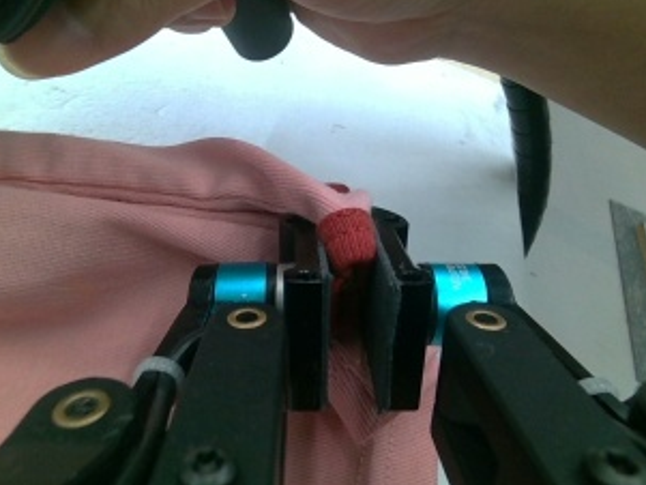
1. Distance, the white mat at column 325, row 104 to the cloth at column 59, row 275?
6.6in
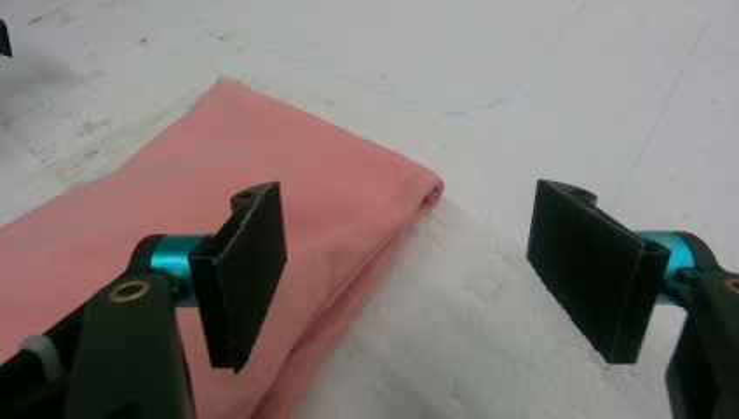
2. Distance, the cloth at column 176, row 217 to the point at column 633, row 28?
11.6in
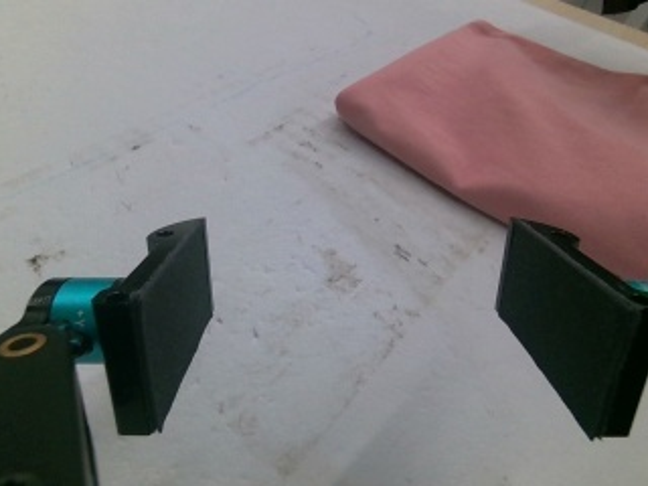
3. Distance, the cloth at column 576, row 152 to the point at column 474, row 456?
6.2in
